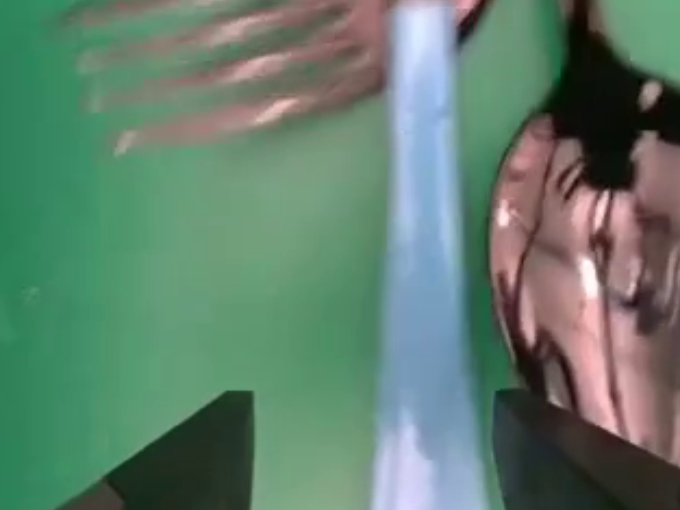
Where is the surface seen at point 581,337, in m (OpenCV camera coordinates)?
(0.036, 0.012, 0.104)

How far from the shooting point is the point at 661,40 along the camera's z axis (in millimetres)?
111

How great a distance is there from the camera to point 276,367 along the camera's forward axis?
0.124 metres

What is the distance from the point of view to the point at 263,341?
12.4cm

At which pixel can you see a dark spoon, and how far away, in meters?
(644,283), 0.102 meters

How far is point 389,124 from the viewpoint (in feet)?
0.382

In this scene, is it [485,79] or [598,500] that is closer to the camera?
[598,500]

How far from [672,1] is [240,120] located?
7.0cm

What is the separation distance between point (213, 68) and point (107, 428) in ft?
0.226

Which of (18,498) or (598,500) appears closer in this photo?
(598,500)

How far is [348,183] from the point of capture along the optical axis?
120 mm

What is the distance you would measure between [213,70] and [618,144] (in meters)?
0.065

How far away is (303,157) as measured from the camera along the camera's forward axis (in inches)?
4.73

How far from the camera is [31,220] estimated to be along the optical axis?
128 millimetres

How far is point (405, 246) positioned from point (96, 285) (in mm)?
57

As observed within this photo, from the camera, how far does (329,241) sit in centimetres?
12.1

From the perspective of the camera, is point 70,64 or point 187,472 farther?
point 70,64

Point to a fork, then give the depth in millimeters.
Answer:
(233, 44), 119 millimeters

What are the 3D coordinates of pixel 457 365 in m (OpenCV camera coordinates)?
(0.019, 0.019, 0.117)

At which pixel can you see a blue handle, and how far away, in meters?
[420, 296], 0.117 meters
